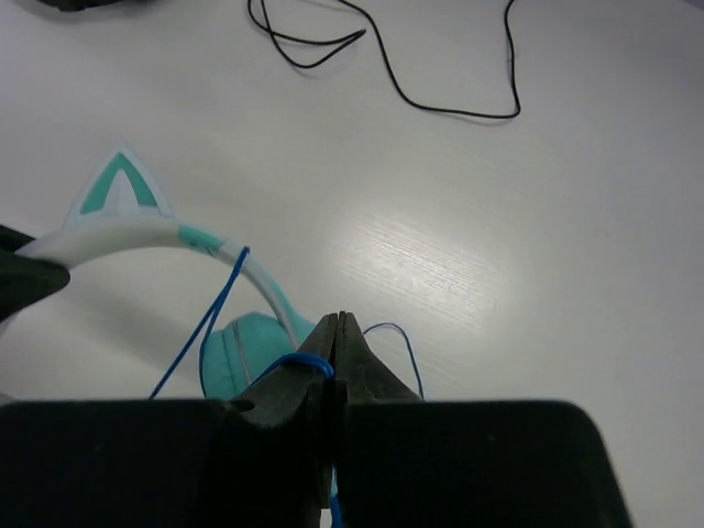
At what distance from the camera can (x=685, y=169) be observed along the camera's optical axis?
477 mm

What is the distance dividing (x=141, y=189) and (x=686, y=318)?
51.1cm

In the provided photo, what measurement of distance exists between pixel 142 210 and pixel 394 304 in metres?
0.245

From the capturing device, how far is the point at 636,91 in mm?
487

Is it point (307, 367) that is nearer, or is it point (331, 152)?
point (307, 367)

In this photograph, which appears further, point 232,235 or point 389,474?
point 232,235

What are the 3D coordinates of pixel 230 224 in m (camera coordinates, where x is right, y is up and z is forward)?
(-0.113, 0.038, 0.397)

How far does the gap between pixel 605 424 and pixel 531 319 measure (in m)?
0.120

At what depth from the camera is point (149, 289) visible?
37.6 cm

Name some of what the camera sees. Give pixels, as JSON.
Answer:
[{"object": "cable", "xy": [229, 282]}]

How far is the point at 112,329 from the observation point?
366 millimetres

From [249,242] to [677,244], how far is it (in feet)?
1.454

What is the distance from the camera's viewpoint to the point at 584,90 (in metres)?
0.478

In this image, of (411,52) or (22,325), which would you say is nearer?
(22,325)

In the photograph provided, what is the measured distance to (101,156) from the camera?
0.392m

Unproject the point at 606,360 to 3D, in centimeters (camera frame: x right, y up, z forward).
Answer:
(24.7, -9.1, 42.1)

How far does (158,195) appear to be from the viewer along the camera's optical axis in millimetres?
219

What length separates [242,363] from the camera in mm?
199
